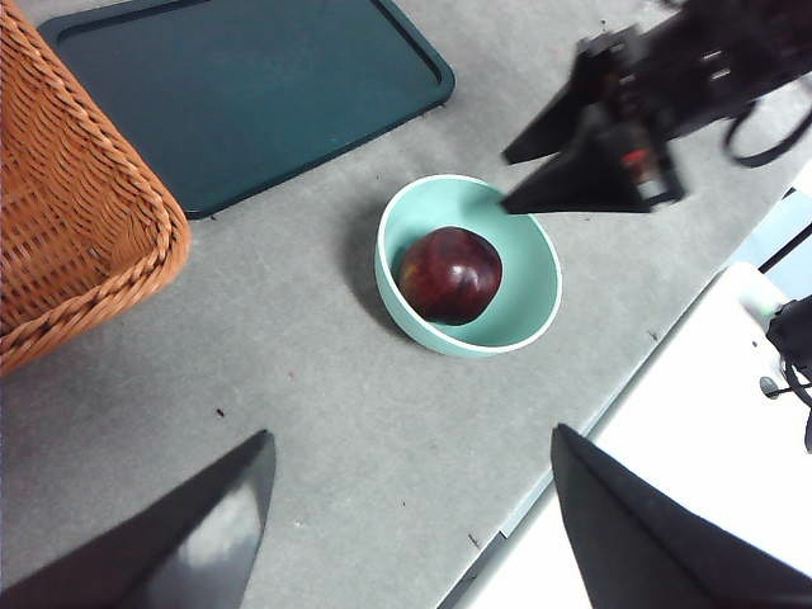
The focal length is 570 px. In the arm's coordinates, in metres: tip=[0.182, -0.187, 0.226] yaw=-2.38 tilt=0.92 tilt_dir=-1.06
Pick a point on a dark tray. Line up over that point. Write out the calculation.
Dark tray: at (242, 89)
Where the gripper would land: (294, 560)
Gap right in the picture ≈ -0.066 m
Gap up in the picture ≈ 0.293 m
Picture right, in the arm's axes = (cos(yaw), sin(yaw)) = (cos(-2.38), sin(-2.38)) = (-0.724, -0.690)
Picture up, in the arm's axes = (-sin(yaw), cos(yaw)) = (0.690, -0.724)
Move = gap right × picture right + gap up × picture up = -0.066 × (-0.724, -0.690) + 0.293 × (0.690, -0.724) = (0.250, -0.167) m
Target = tip + move = (0.182, -0.187) + (0.250, -0.167) = (0.432, -0.354) m
Distance to move = √(0.250² + (-0.167)²) = 0.301 m
Lined up to begin with (within 0.02 m)? 0.301 ≥ 0.02, so no
